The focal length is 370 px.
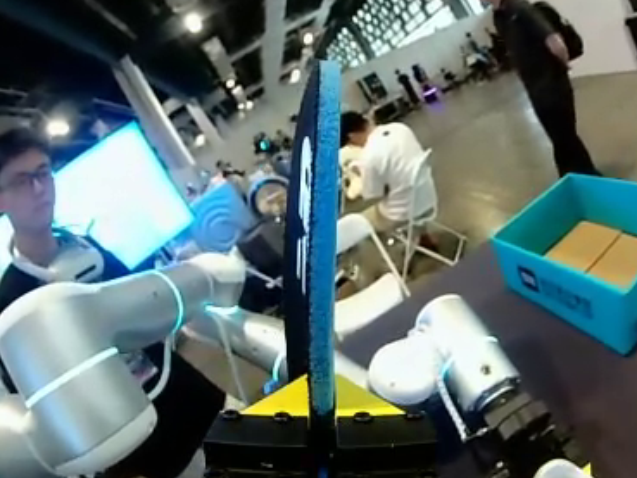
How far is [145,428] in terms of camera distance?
291 millimetres

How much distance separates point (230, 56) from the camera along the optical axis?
6714 mm

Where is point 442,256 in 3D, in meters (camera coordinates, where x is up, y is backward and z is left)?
(-0.128, -2.615, -0.931)

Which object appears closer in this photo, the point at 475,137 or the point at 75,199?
the point at 75,199

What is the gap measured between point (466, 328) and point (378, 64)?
24.238ft

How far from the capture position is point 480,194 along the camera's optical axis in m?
3.12

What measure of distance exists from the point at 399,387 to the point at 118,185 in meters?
1.69

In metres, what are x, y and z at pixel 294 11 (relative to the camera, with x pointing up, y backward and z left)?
(4.700, -6.439, 0.516)

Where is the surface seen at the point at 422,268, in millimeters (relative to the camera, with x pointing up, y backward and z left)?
(-219, -2636, -773)

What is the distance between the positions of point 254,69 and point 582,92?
6.02 m

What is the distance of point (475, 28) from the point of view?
617.0cm

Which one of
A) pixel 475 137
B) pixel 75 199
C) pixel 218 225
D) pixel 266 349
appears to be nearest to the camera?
pixel 266 349

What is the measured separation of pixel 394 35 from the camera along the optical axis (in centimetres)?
653.4

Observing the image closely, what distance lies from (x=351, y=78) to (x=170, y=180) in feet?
19.76

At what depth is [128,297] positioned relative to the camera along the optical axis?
0.39 m

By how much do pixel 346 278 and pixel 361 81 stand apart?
5.24m

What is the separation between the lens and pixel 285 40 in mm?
6696

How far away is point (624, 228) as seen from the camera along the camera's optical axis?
61.4 centimetres

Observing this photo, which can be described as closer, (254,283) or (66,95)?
(254,283)

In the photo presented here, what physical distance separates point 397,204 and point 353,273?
963mm

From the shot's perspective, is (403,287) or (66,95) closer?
(403,287)

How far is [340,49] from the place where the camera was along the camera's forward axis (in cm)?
675.2

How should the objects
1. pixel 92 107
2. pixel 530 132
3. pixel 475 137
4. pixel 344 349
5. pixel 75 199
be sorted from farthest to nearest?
pixel 92 107, pixel 475 137, pixel 530 132, pixel 75 199, pixel 344 349
